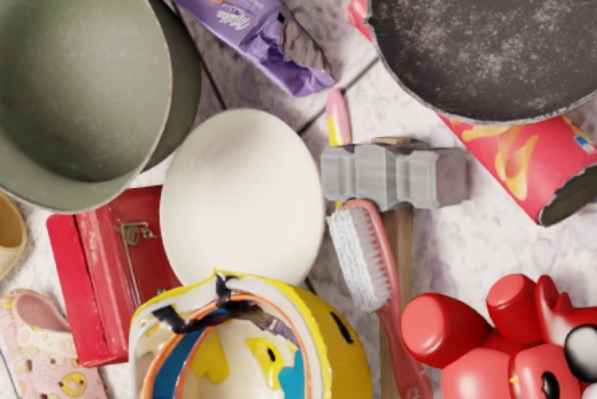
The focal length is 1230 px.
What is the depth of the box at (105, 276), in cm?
117.7
